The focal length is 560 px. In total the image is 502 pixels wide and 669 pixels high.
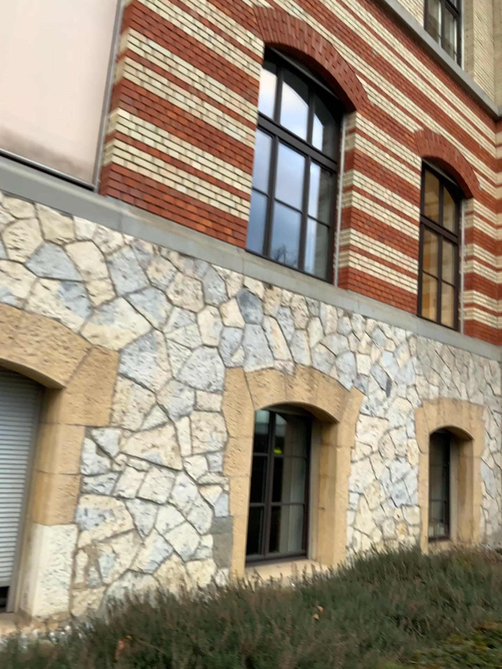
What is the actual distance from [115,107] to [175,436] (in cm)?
285

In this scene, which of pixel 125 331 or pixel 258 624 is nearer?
pixel 258 624

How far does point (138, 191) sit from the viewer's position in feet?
15.8

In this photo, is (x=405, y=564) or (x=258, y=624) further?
(x=405, y=564)

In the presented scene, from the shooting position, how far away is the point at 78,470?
4.11m

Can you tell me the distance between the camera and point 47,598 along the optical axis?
12.6 ft

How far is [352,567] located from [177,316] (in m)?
2.48

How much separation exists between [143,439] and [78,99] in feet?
9.39

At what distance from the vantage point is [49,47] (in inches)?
178

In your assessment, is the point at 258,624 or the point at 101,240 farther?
the point at 101,240

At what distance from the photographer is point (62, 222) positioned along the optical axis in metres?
4.17

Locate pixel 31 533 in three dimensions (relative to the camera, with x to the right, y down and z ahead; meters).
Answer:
(-1.52, 1.43, 3.88)

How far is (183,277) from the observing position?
4.92m

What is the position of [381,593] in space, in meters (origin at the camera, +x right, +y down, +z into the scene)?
(0.91, 1.83, 3.85)

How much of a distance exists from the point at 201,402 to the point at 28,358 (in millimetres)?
1542

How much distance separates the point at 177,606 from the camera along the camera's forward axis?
3225 mm

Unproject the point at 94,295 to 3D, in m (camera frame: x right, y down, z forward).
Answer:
(-1.20, -0.25, 4.32)

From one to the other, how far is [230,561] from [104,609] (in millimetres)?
1887

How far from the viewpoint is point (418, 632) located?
10.7 feet

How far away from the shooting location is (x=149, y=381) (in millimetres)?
4594

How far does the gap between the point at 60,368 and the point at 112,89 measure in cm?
247
